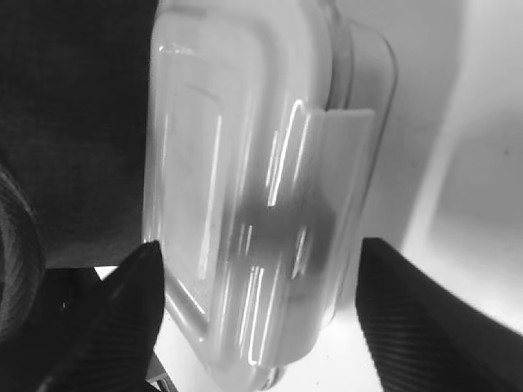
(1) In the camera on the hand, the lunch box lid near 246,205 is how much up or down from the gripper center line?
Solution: up by 1.3 cm
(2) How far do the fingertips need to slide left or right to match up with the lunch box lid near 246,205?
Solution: left by 0.4 cm
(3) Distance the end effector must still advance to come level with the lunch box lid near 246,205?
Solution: 1.4 cm
